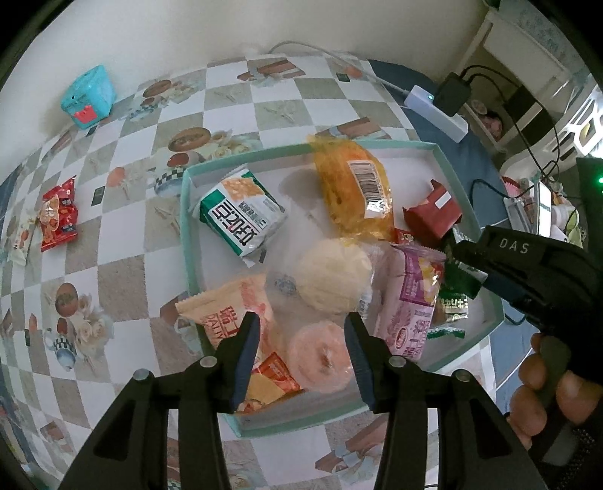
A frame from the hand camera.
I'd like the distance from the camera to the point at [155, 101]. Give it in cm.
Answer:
23.8 centimeters.
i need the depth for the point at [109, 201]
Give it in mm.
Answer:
192 millimeters.
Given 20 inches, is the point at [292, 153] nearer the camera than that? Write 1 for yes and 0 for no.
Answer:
1
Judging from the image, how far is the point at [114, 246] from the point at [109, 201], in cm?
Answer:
6.1 centimeters.
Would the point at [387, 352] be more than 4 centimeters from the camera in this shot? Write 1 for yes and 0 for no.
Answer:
1
